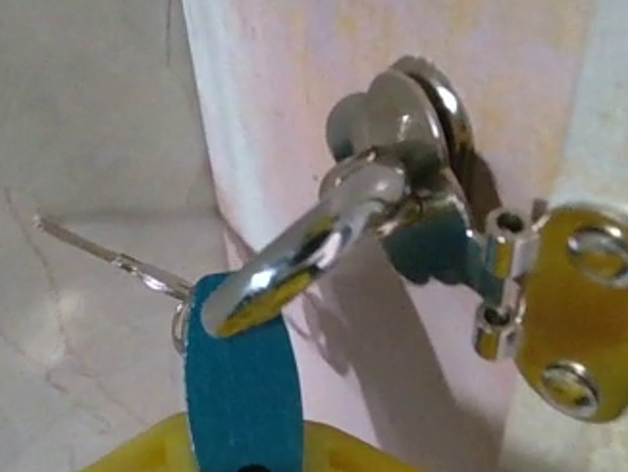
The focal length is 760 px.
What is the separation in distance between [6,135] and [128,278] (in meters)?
0.039

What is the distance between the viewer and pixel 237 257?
0.145 metres

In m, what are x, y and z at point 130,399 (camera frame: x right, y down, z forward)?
(-0.038, 0.034, 0.155)

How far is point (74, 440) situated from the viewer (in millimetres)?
152

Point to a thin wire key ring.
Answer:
(106, 249)

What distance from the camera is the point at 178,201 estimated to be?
132mm

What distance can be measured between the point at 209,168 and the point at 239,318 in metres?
0.063

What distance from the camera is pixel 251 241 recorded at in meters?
0.133

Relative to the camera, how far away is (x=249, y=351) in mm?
74

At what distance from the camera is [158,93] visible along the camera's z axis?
0.116m

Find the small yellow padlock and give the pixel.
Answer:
[607,307]

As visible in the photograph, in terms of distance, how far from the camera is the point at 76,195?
11.8cm

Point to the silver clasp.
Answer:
(405, 124)

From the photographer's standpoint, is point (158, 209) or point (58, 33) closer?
point (58, 33)

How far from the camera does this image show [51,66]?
0.103m

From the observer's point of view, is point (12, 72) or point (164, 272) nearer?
point (12, 72)

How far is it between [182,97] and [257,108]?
0.020m

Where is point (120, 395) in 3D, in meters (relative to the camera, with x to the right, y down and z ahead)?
(-0.039, 0.032, 0.153)

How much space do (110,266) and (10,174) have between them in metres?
0.028
